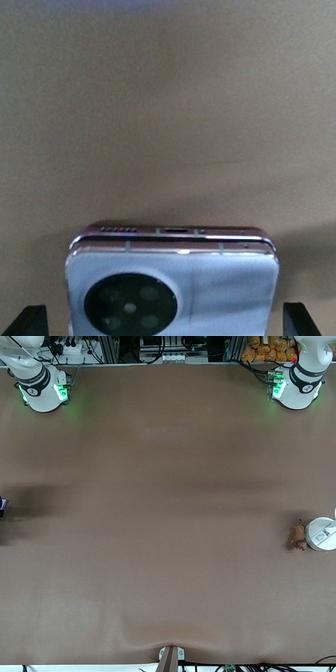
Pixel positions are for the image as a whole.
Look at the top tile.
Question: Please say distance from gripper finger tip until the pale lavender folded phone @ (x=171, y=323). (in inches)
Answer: 0.4 inches

